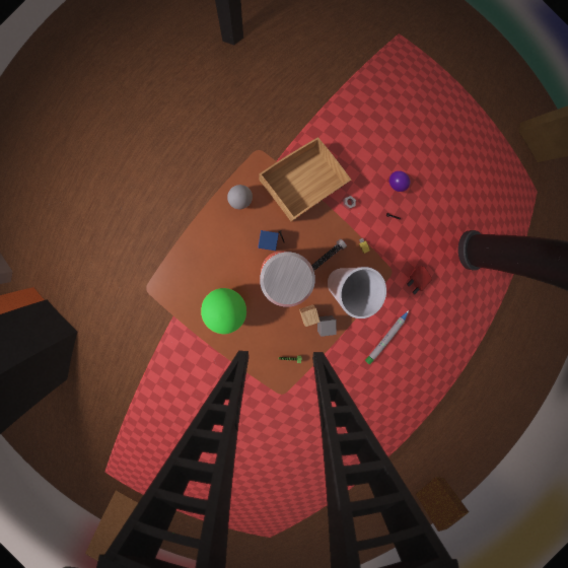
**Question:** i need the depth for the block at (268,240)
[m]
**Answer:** 0.36 metres or so.

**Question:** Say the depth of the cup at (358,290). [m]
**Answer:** Its depth is about 0.39 metres.

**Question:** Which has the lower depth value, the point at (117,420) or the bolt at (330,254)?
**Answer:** Closer: the bolt at (330,254)

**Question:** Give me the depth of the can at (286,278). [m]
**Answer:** It's about 0.28 metres away.

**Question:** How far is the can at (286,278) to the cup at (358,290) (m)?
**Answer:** ~0.16 metres

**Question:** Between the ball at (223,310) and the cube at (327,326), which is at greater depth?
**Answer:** The cube is more distant.

